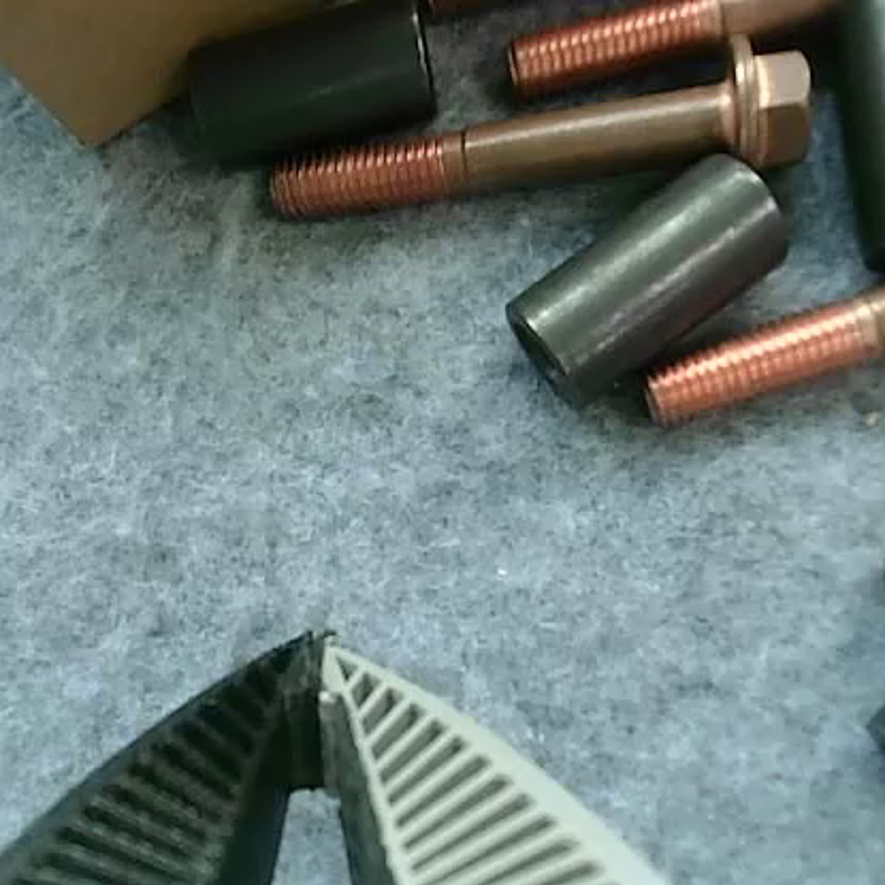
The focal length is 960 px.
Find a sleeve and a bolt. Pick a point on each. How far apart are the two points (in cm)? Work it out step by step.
Sleeve: at (651, 278), depth ≈ 12.3 cm
Bolt: at (546, 148), depth ≈ 13.4 cm
Offset across the image ≈ 2.4 cm
Depth offset = 13.4 - 12.3 = 1.1 cm
Straight-line distance = √(offset across the image² + depth offset²) = √(2.4² + 1.1²) = 2.6 cm
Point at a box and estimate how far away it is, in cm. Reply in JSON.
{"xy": [77, 54], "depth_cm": 13.7}
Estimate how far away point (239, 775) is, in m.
0.102
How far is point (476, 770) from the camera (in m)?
0.100
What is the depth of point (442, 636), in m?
0.138
